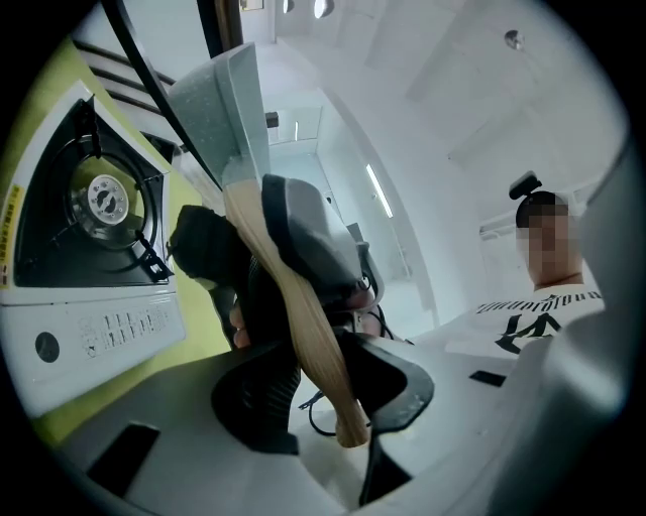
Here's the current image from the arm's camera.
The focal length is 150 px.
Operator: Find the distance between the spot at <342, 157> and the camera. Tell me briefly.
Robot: That's 3.41m.
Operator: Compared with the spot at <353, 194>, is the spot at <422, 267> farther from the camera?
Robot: No.
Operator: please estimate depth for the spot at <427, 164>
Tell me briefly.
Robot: The spot at <427, 164> sits about 1.53m away.
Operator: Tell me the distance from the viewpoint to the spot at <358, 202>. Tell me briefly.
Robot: 3.37m or so.
